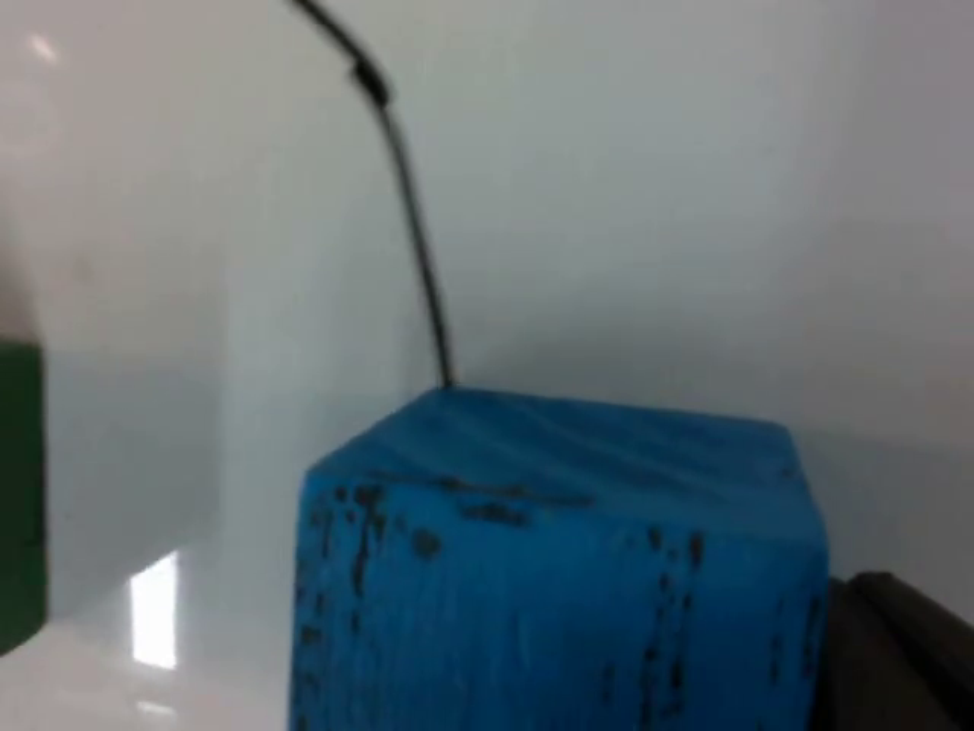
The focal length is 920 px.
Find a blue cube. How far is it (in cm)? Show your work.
Location: (563, 580)
Edge pixels: (296, 558), (827, 558)
Apparent size = 827 - 296 = 531 px
Physical size ≈ 5.3 cm
Depth = focal length × physical size / apparent size = 920 × 5.3 / 531 = 9.2 cm
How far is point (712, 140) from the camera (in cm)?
12.9
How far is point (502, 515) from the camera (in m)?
0.09
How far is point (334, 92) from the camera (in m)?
0.14
